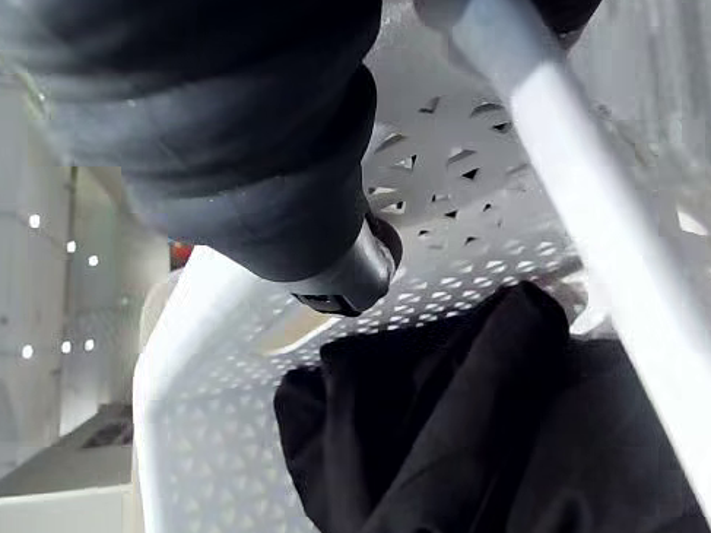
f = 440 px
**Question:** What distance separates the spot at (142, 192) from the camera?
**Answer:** Roughly 6.2 cm.

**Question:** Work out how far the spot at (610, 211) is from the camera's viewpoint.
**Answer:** About 6.5 cm.

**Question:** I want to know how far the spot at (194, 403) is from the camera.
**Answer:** The depth is 22.0 cm.

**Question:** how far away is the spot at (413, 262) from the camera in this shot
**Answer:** It's roughly 16.0 cm from the lens.

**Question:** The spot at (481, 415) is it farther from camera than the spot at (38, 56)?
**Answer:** yes

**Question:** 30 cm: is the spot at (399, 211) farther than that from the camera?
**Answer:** no

